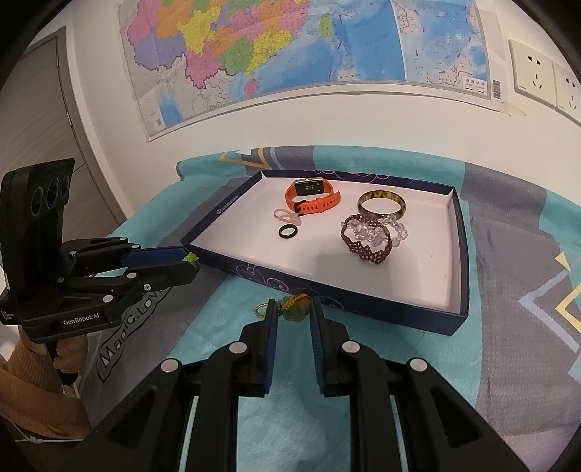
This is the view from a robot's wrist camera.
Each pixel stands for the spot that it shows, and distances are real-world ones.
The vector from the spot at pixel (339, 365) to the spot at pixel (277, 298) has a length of 130 millimeters.
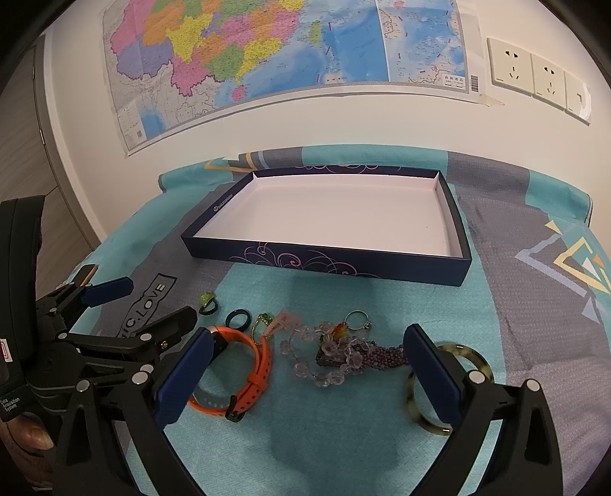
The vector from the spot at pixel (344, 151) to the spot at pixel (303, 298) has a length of 289 millimeters.
